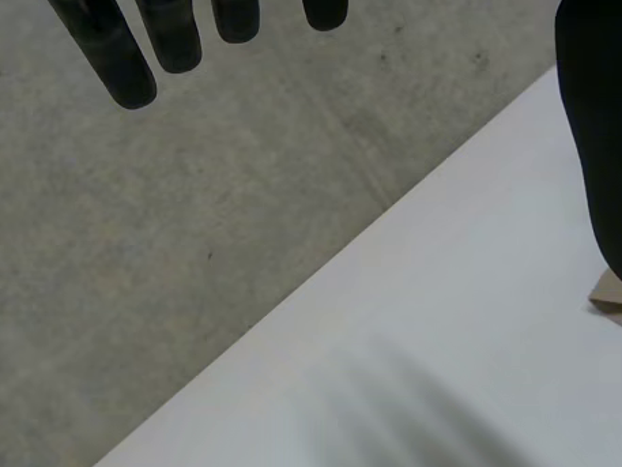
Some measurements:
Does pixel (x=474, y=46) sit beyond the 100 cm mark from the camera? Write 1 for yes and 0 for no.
0

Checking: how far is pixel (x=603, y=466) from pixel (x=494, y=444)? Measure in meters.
0.059 m

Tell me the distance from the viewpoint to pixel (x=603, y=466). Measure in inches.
9.3 in

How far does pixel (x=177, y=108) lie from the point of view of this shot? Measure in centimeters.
56.6 cm

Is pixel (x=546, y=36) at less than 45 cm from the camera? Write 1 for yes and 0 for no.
0

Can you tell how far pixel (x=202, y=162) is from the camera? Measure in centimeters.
58.4 cm

